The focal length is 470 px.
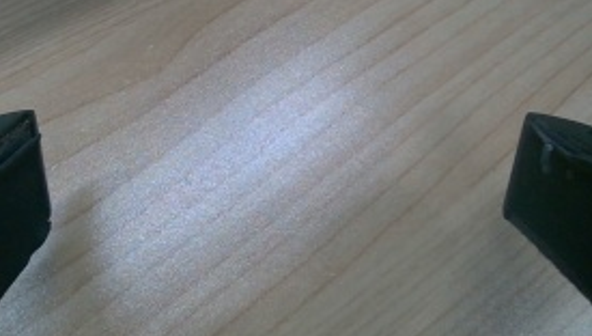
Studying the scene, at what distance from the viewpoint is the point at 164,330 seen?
9.9 cm

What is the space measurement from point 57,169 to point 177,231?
0.109 feet

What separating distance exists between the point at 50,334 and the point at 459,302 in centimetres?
8.9

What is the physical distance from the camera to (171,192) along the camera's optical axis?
10.9 cm

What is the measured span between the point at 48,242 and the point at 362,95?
8.5 centimetres

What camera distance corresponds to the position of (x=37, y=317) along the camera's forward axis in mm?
96

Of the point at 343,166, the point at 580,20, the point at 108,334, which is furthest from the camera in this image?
the point at 580,20

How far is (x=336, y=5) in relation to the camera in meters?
0.135

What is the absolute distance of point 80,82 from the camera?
115 mm

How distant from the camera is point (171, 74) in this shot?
120 millimetres

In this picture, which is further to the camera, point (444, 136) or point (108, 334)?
point (444, 136)

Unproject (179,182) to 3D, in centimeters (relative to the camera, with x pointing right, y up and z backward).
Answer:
(-2.8, -0.3, -11.1)

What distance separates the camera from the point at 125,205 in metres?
0.107

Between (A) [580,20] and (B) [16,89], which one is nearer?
(B) [16,89]

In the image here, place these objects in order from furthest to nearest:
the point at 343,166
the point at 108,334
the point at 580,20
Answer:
the point at 580,20 → the point at 343,166 → the point at 108,334

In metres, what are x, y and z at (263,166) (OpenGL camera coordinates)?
(-0.008, 0.000, -0.115)

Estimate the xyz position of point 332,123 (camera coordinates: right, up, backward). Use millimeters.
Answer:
(9, 12, -122)

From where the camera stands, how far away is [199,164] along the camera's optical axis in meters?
0.113

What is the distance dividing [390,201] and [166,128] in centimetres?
5.8

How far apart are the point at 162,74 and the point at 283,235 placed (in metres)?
0.052

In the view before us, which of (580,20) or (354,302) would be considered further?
(580,20)

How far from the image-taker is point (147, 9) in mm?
126
